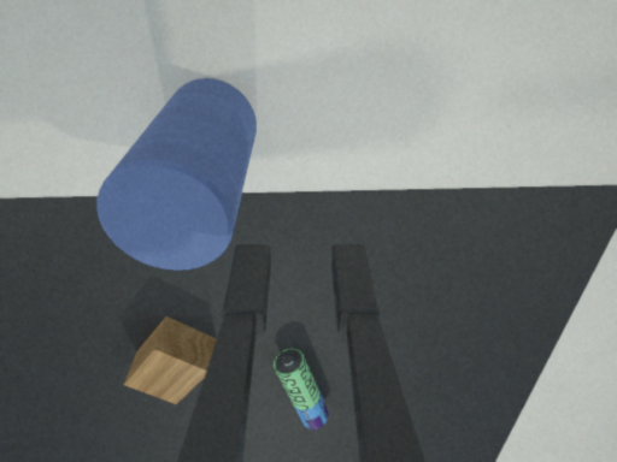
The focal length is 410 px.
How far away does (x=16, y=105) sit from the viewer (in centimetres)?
18.3

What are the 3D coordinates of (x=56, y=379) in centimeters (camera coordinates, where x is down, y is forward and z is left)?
(10.9, 30.2, 18.5)

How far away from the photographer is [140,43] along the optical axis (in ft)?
0.55

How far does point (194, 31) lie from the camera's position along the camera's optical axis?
167 millimetres

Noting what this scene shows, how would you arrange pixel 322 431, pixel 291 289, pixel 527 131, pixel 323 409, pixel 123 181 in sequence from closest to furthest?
pixel 123 181
pixel 527 131
pixel 291 289
pixel 323 409
pixel 322 431

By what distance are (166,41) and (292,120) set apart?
61 mm

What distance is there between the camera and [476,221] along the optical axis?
0.22 m

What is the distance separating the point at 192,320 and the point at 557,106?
0.23m

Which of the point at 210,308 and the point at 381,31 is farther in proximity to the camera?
the point at 210,308

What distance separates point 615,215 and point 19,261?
1.087 ft

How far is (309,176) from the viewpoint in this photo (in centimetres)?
20.6

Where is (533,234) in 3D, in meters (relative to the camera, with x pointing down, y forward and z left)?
(0.002, 0.228, -0.124)

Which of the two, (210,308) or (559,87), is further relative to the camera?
(210,308)

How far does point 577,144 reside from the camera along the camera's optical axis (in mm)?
197

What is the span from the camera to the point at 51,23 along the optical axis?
16.4 centimetres

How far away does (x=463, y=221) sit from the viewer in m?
0.22

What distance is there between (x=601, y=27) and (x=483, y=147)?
63 millimetres
